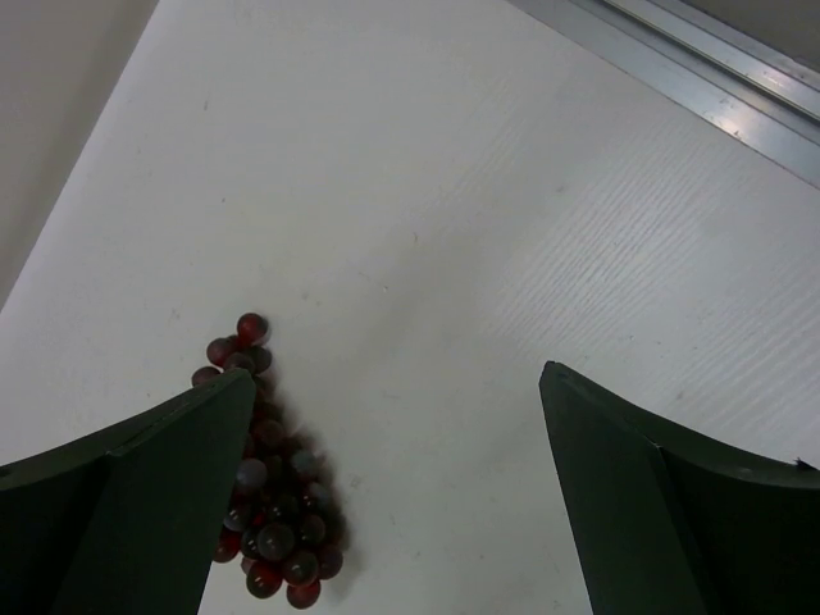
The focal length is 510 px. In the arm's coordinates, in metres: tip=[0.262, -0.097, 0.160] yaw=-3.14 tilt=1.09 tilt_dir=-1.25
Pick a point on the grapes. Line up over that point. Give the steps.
Grapes: at (276, 501)
Spot straight below the gripper: (542, 376)
Error right in the picture: about -0.149 m
Error up in the picture: about -0.072 m
Picture right, in the arm's axes = (cos(yaw), sin(yaw)) = (cos(-3.14), sin(-3.14)) = (-1.000, -0.002)
Picture up, in the arm's axes = (-sin(yaw), cos(yaw)) = (0.002, -1.000)
Move = error right * picture right + error up * picture up = -0.149 * (-1.000, -0.002) + (-0.072) * (0.002, -1.000) = (0.149, 0.072) m
Target = tip + move = (0.262, -0.097) + (0.149, 0.072) = (0.411, -0.025) m
Length of the move = sqrt(0.149^2 + 0.072^2) = 0.165 m
Lined up before moving (within 0.02 m)? 0.165 >= 0.02, so no
